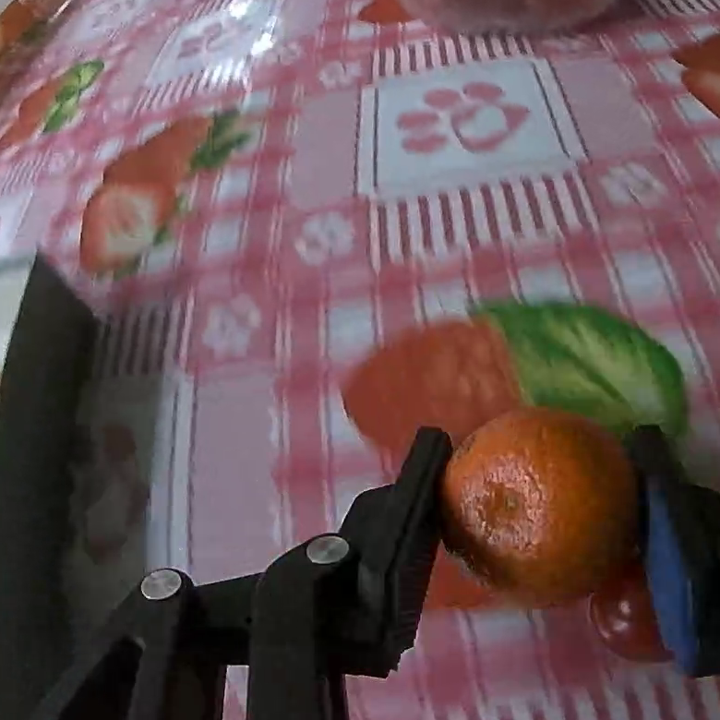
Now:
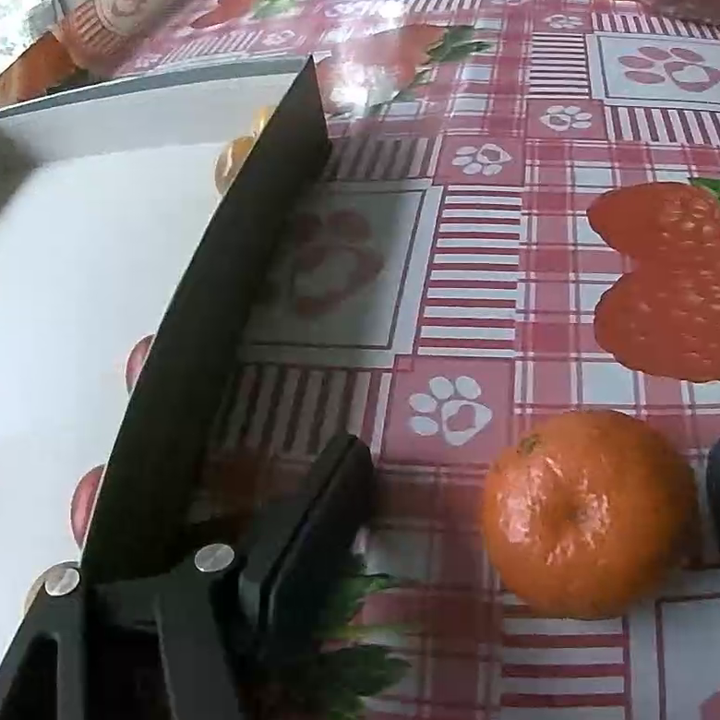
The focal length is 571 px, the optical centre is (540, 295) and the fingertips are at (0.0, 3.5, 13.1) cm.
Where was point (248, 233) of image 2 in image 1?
[29, 467]
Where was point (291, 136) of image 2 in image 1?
[43, 341]
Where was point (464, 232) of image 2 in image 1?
[215, 444]
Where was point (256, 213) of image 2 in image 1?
[36, 436]
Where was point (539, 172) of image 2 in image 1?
[291, 335]
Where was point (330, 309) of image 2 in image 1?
[112, 556]
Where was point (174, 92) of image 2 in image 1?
out of view
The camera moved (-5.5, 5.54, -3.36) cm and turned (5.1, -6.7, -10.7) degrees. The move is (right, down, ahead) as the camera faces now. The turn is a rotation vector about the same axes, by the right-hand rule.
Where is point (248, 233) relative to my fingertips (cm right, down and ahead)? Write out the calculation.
Same point in image 1: (29, 467)
Lens distortion: too large to triangulate
Depth ≈ 14.7 cm
Right of the camera ≈ -8.3 cm
Down from the camera ≈ -1.8 cm
Offset = (right, down, depth) - fingertips = (-8.3, -1.8, 14.7) - (0.0, 3.5, 13.1) = (-8.3, -5.3, 1.6) cm
Between the fingers? no
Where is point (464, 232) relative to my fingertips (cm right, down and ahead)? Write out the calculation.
Same point in image 1: (215, 444)
Lens distortion: noticeable, but triangulation still works here
Without the rotation = (215, 444) rotated by (-5.1, 6.7, 10.7) degrees = (267, 433)
Disparity in y = 433 - 232 = 201 px
Pixels from centre = 433 - 295 = 138 px
Depth = (focal length · move down - pixels from centre · move ahead) / disparity = (571 · 5.54 - 138 · (-3.36)) / 201 = (3163.34 - (-463.68)) / 201 = 3627.02 / 201 = 18.0 cm
Right of the camera = (x - centre x) · depth / focal length = (464 - 540) · 18.0 / 571 = -2.4 cm
Down from the camera = (y - centre y) · depth / focal length = (232 - 295) · 18.0 / 571 = -2.0 cm
Offset = (right, down, depth) - fingertips = (-2.4, -2.0, 18.0) - (0.0, 3.5, 13.1) = (-2.4, -5.5, 4.9) cm
Between the fingers? no
